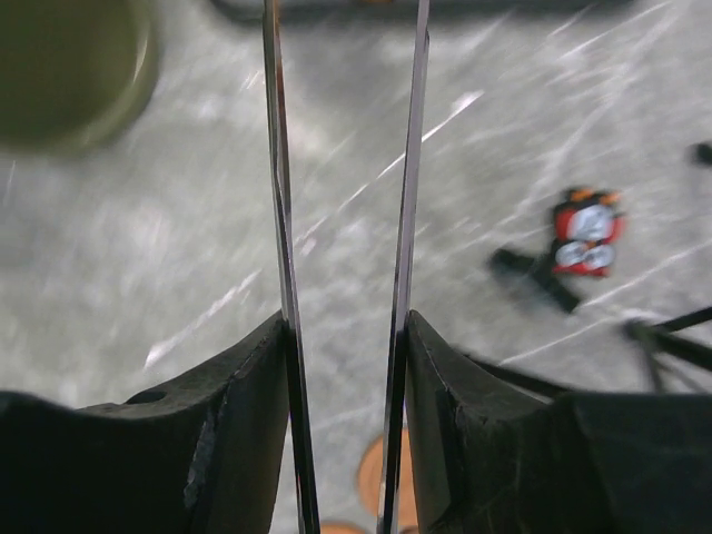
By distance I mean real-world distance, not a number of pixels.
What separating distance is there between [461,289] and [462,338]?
1.62 inches

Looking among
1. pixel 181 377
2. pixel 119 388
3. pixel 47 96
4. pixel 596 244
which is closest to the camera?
pixel 181 377

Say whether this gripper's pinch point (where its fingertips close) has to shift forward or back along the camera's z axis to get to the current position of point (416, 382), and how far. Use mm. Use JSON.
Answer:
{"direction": "back", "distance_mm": 64}

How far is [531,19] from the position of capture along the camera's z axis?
334 millimetres

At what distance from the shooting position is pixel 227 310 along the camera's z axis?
13.02 inches

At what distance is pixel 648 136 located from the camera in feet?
1.185

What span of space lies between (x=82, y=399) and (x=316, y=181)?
238mm

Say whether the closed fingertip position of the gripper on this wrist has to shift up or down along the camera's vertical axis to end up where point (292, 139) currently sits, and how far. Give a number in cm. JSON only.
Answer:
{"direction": "up", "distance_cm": 11.0}

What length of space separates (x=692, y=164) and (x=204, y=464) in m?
0.450

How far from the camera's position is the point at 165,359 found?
1.077 feet

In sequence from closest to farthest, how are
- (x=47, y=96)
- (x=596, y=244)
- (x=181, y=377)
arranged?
(x=181, y=377) → (x=47, y=96) → (x=596, y=244)

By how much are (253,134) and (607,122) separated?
0.283 meters

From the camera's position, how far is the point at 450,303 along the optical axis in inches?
14.00

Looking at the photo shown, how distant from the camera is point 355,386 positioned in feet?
1.158

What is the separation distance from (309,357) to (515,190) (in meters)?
0.211

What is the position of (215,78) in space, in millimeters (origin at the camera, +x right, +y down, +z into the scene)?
(-106, -132, 308)

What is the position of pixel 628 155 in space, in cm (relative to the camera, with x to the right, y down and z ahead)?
(21.9, -9.1, 36.1)

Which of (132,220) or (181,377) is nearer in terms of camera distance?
(181,377)

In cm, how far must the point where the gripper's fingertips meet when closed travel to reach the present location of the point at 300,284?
19.2

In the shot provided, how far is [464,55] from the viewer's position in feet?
1.086

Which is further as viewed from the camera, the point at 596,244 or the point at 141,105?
the point at 596,244

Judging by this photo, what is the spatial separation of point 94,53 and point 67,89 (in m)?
0.030

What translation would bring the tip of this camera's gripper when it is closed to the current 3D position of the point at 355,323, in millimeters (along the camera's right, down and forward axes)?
(-2, 28, 197)

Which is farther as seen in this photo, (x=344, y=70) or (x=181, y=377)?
(x=344, y=70)

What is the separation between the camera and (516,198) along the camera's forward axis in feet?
1.155

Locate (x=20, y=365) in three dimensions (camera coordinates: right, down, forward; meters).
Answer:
(-0.250, 0.073, 0.314)

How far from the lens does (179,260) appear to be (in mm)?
321
